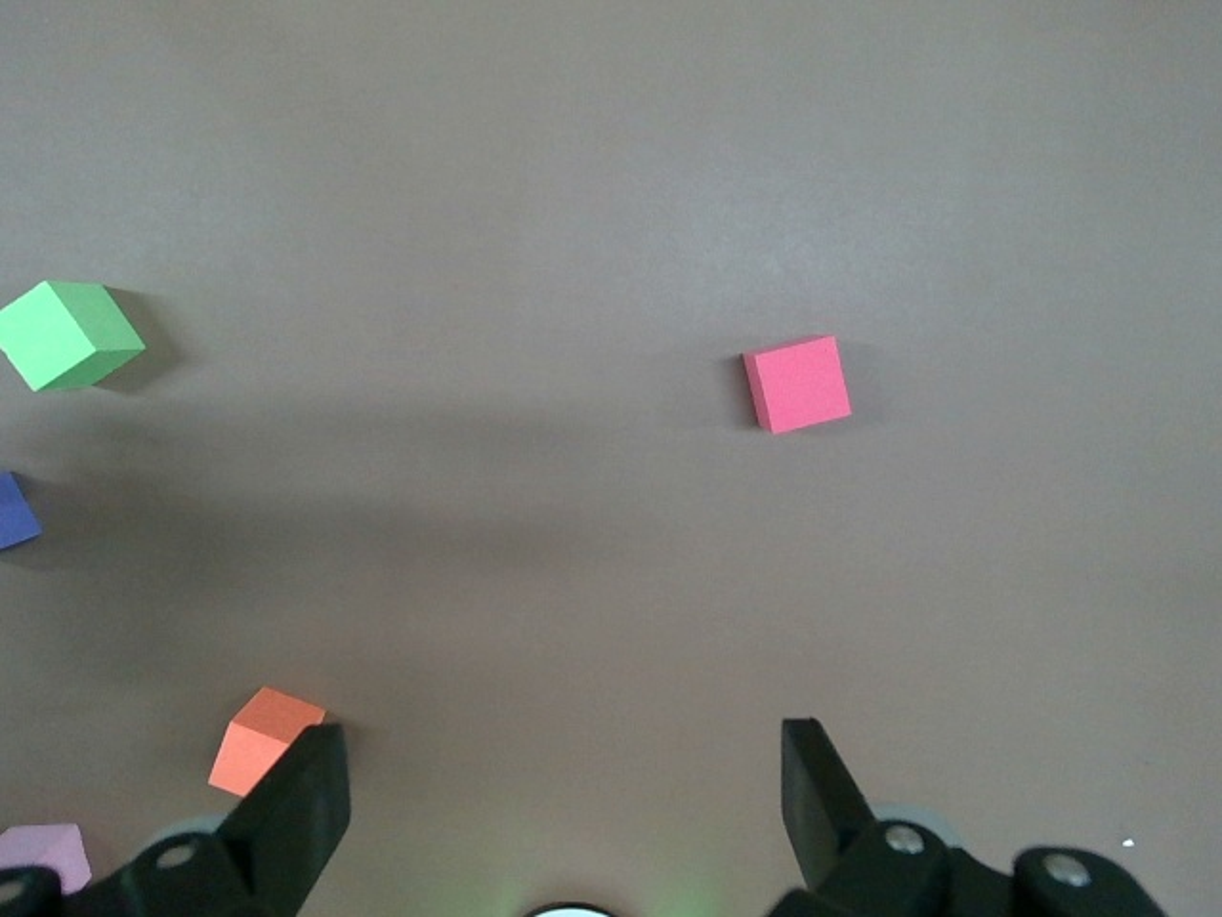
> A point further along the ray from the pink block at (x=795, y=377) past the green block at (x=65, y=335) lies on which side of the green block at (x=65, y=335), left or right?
Left.
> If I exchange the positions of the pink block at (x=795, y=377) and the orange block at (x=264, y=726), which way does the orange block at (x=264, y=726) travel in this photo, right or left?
Right.
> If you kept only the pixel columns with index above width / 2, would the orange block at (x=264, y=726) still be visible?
No.
